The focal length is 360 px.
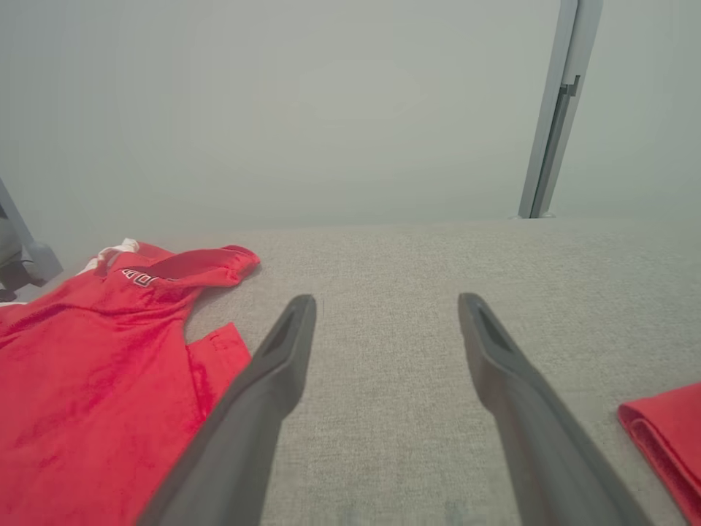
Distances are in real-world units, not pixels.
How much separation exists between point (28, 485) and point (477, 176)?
689 millimetres

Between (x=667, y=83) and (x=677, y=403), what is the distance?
0.696 meters

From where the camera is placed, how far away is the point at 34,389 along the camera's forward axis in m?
0.214

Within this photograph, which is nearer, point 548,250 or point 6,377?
point 6,377

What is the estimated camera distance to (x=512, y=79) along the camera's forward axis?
1.918ft

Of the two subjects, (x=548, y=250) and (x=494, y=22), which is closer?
(x=548, y=250)

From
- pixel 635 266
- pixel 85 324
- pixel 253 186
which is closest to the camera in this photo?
pixel 85 324

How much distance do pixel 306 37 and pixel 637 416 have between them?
2.009ft

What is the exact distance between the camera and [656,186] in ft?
2.236

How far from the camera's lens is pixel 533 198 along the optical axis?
2.315ft

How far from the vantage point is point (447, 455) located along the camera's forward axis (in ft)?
0.598

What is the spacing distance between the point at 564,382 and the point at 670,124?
0.712 meters

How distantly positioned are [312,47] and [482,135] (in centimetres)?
32.3

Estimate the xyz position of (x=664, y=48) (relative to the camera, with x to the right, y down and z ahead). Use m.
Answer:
(0.541, -0.372, 0.547)

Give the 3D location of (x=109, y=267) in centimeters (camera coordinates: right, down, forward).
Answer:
(-18.2, 0.3, 29.5)

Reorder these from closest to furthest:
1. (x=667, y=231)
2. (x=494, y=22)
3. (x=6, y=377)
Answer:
(x=6, y=377) → (x=667, y=231) → (x=494, y=22)

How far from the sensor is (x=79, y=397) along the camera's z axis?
0.707ft

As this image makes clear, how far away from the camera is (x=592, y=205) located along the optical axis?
713 millimetres

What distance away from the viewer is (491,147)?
2.124 feet

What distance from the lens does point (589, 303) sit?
0.265 m

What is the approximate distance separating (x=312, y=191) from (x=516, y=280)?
0.469m

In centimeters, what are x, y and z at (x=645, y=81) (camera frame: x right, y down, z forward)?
(52.5, -32.6, 57.7)

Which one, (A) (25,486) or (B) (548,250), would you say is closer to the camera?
(A) (25,486)
